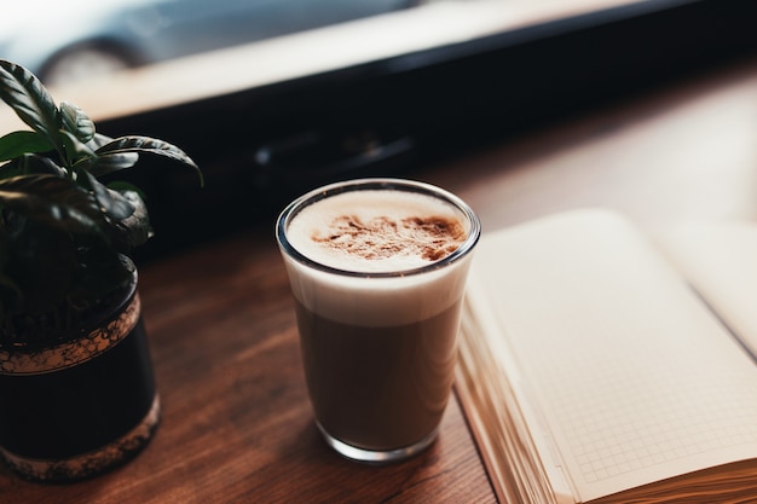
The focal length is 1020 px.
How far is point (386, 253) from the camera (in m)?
0.442
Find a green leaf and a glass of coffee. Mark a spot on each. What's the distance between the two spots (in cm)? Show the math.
Green leaf: at (145, 148), depth ≈ 42.2 cm
Glass of coffee: at (377, 307), depth ≈ 42.4 cm
Gap in the image plane ≈ 11.6 cm
Depth gap = 42.4 − 42.2 = 0.2 cm
Distance = √(gap in the image plane² + depth gap²) = √(11.6² + 0.2²) = 11.6 cm
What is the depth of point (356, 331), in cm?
43.4
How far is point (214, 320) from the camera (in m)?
0.574
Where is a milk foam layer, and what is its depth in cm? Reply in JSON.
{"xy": [362, 289], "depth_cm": 41.9}
